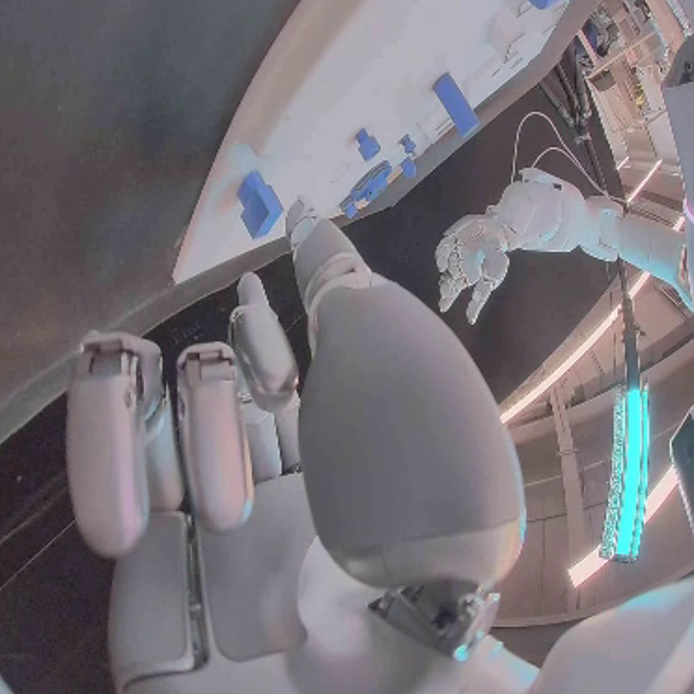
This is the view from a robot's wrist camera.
**Question:** Which is nearer to the camera, would you say: the edge peg located at (260, 206) or the spot at pixel (180, 301)? Tell me briefly.
**Answer:** The edge peg located at (260, 206), I think.

**Question:** Which is nearer to the camera, would you say: the spot at pixel (491, 323) or the spot at pixel (120, 166)? Tell me briefly.
**Answer:** The spot at pixel (120, 166), I think.

**Question:** Which is nearer to the camera, would you say: the spot at pixel (150, 127) or the spot at pixel (528, 366)? Tell me briefly.
**Answer:** The spot at pixel (150, 127), I think.

**Question:** Which is nearer to the camera, would you say: the spot at pixel (118, 291) or the spot at pixel (262, 77)? Tell me briefly.
**Answer:** The spot at pixel (262, 77), I think.

**Question:** Could you work out the distance between the spot at pixel (491, 323) and the edge peg located at (260, 206) (cm)? Tell me briefly.
**Answer:** Close to 134.6 cm.

